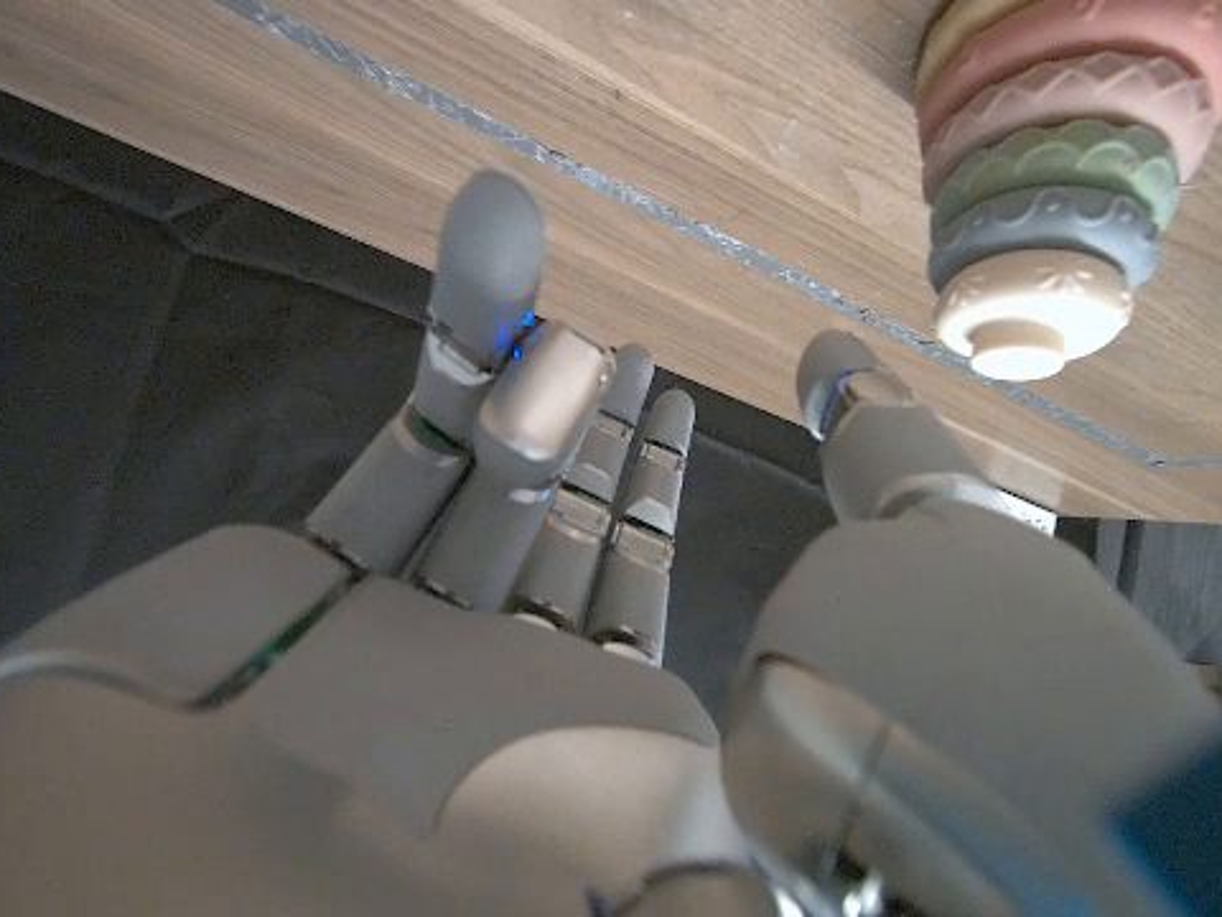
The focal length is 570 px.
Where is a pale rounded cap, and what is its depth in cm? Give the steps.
Position in the image: (1037, 304)
Opposite edges: (1034, 250), (1034, 378)
Span in pixels = 378 - 250 = 128 px
Real span ≈ 3.8 cm
Distance = focal length * real span / span in pixels = 570 * 3.8 / 128 = 16.9 cm
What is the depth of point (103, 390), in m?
0.470
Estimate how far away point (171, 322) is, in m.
0.486
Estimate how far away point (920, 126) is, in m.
0.206
